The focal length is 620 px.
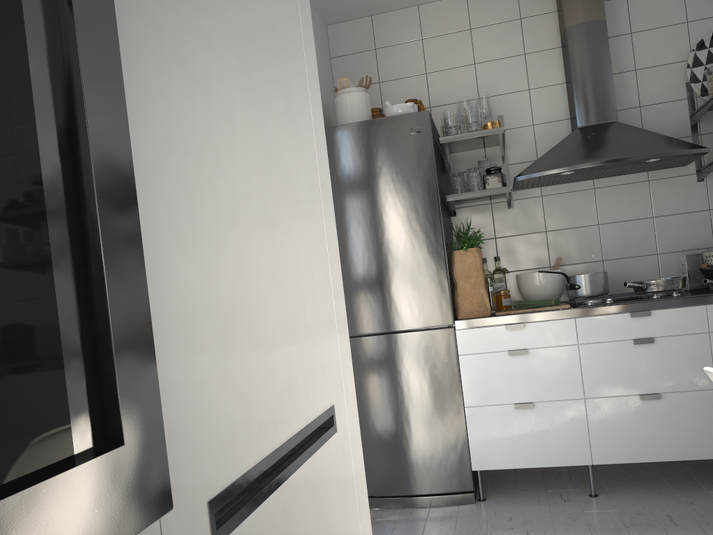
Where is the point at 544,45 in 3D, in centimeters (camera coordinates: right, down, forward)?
(101, -132, 330)

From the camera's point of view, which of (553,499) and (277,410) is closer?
(277,410)

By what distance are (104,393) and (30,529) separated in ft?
0.37

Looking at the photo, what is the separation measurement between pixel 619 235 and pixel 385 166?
1.35 m

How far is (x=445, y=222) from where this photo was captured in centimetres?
302

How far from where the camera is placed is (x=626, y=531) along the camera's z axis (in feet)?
7.64

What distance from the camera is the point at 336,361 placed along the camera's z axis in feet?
3.49

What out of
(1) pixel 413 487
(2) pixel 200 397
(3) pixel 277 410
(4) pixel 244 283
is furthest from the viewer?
(1) pixel 413 487

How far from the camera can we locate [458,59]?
341 cm

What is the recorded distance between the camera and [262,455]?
711 millimetres

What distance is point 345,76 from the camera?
356cm

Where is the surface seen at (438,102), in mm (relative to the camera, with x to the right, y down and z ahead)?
(456, -1056, 3438)

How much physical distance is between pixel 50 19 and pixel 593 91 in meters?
3.06

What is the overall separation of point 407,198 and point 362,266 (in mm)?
375

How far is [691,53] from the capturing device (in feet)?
10.2

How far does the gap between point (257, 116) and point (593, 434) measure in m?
2.34

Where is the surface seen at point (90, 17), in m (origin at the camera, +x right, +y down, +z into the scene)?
(-0.20, -0.21, 0.46)

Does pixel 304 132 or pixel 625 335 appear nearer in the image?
pixel 304 132

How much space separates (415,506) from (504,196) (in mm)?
1646

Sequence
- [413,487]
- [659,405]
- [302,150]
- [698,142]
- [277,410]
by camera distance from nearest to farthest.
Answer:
1. [277,410]
2. [302,150]
3. [659,405]
4. [413,487]
5. [698,142]

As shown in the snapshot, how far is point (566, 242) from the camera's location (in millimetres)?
3302

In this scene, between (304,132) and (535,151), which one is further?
(535,151)

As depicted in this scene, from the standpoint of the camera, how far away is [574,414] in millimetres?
2690
